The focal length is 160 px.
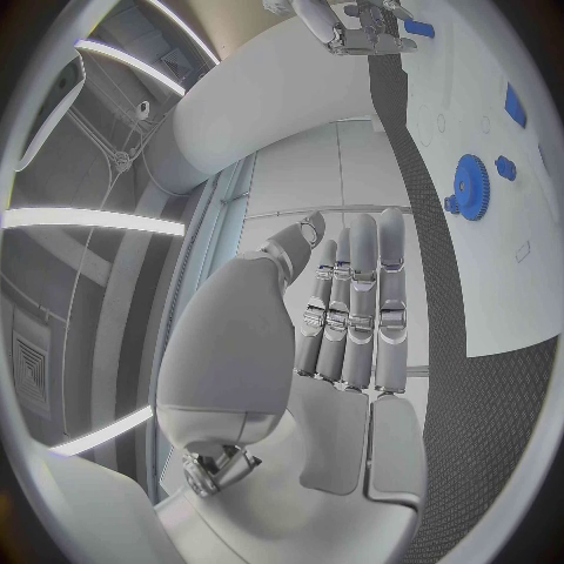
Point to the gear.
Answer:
[469, 181]

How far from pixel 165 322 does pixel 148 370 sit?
37.4 cm

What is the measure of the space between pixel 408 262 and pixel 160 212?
2.331 meters

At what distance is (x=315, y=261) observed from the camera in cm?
97.3

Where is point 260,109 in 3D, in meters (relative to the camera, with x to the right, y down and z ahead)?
(-0.204, -1.144, 1.016)

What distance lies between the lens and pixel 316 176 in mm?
1202

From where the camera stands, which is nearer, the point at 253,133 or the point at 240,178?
the point at 253,133

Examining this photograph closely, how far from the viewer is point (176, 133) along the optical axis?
1054 millimetres

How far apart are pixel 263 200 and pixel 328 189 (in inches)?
22.12

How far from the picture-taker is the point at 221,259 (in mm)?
1813

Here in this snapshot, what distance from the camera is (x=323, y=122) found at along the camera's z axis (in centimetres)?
109.9

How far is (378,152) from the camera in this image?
41.58 inches

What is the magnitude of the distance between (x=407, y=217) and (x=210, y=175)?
6.396 feet

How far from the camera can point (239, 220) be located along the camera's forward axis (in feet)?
6.325

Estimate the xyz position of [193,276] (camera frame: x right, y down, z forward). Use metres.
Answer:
(-1.026, -0.059, 1.619)

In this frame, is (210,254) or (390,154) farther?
(210,254)

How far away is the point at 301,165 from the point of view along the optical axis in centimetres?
131.2

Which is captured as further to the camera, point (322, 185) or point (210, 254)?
point (210, 254)
